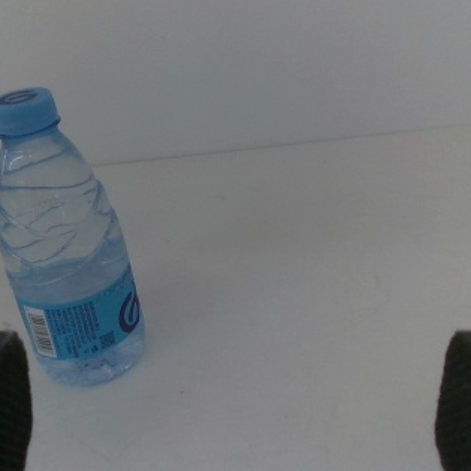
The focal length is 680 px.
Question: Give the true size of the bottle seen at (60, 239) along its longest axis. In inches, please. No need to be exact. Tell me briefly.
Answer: Probably 7 inches.

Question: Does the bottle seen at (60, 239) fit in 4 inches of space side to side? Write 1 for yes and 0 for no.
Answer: 1

